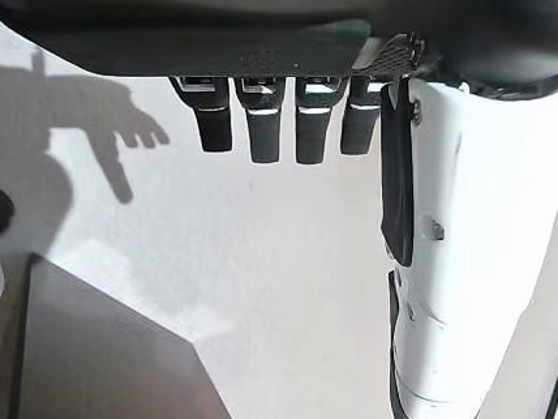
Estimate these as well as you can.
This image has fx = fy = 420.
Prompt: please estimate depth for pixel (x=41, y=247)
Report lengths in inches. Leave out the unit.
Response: 22.3

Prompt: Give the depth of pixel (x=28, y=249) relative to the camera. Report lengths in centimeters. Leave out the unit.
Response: 56.0

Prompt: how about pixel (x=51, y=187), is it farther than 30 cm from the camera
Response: yes

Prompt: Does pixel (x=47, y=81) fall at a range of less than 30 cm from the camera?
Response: no

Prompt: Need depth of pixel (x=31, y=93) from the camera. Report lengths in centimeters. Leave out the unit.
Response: 52.7

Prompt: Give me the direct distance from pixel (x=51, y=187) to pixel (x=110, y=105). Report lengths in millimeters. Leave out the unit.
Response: 131

